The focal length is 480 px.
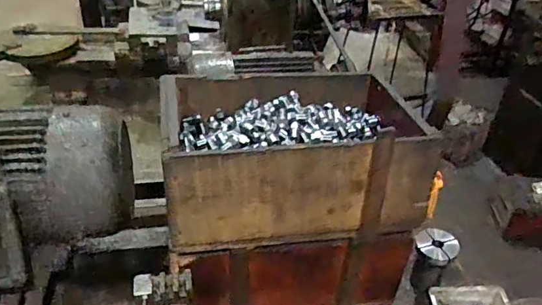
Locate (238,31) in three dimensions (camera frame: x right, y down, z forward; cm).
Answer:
(-8.1, -30.8, 128.6)

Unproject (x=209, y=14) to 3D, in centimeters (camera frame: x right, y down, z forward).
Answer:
(-15.6, -35.5, 129.8)

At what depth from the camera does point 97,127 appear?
678 mm

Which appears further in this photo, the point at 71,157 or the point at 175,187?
the point at 71,157

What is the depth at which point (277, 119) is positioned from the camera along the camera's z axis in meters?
0.690

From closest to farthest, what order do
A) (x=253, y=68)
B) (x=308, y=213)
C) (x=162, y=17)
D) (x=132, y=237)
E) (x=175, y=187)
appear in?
1. (x=175, y=187)
2. (x=308, y=213)
3. (x=132, y=237)
4. (x=253, y=68)
5. (x=162, y=17)

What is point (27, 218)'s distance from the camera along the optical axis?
0.658 meters

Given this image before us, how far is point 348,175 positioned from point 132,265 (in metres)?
1.030

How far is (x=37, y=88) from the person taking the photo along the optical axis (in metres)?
1.343

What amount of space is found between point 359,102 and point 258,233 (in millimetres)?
310

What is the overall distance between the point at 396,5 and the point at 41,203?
232.9cm

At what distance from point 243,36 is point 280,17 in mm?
107

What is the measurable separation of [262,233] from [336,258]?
5.06 inches

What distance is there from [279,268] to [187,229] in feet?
0.512

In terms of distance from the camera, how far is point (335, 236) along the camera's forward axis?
673 millimetres

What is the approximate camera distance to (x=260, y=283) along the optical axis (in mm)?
706

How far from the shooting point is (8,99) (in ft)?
4.311

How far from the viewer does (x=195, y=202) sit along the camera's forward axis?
0.598m

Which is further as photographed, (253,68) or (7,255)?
(253,68)

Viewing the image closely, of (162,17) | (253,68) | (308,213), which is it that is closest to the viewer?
(308,213)

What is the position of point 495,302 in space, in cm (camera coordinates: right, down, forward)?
(37.0, 24.6, 76.2)

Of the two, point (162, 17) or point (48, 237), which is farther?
point (162, 17)

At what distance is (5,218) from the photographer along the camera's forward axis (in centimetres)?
58.8
